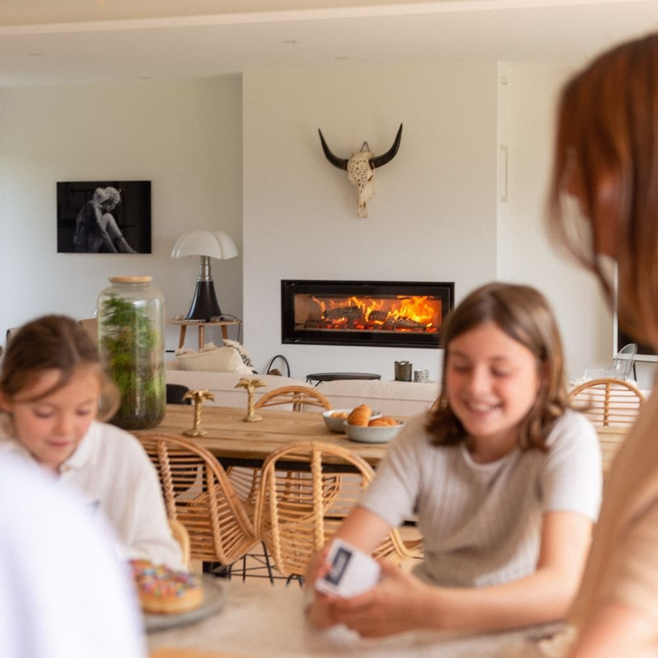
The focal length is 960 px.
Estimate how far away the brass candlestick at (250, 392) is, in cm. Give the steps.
Edges: (251, 377), (246, 422)
Physical size: about 15.0 cm
Size in the image = sqrt((251 - 246)^2 + (422 - 377)^2) = 45 px
Distance from the camera = focal length * physical size / size in the image = 960 * 15.0 / 45 = 320.0 cm
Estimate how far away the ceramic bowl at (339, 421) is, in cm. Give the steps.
Edges: (322, 415), (380, 415)
Physical size: about 18.5 cm
Size in the image = 380 - 322 = 58 px
Distance from the camera = focal length * physical size / size in the image = 960 * 18.5 / 58 = 306.2 cm
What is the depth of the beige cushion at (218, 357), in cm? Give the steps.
Edges: (172, 361), (253, 366)
Physical size: about 40.6 cm
Size in the image = sqrt((253 - 172)^2 + (366 - 361)^2) = 81 px
Distance from the camera = focal length * physical size / size in the image = 960 * 40.6 / 81 = 481.2 cm
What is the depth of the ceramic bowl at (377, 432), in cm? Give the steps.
Edges: (344, 428), (401, 429)
Physical size: about 17.2 cm
Size in the image = sqrt((401 - 344)^2 + (429 - 428)^2) = 57 px
Distance from the camera = focal length * physical size / size in the image = 960 * 17.2 / 57 = 289.7 cm
